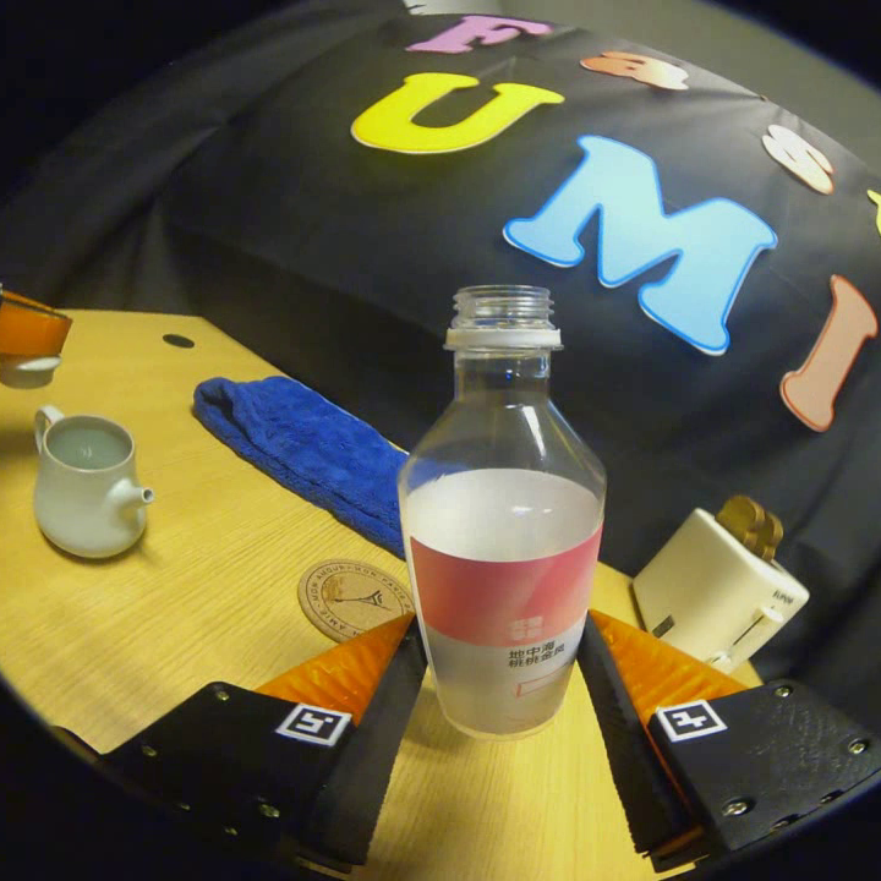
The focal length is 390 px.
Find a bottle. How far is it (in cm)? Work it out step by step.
Pixel: (503, 472)
Endpoints: (401, 512), (602, 512)
Size in the image = 602 - 401 = 201 px
Real size ~ 5.1 cm
Depth = focal length * real size / size in the image = 390 * 5.1 / 201 = 9.9 cm
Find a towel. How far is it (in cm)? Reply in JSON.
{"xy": [291, 432], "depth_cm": 35.4}
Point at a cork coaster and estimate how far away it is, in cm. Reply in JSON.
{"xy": [356, 597], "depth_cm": 22.7}
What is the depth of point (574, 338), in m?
0.504
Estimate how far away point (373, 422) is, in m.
0.567
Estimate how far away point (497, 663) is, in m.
0.098
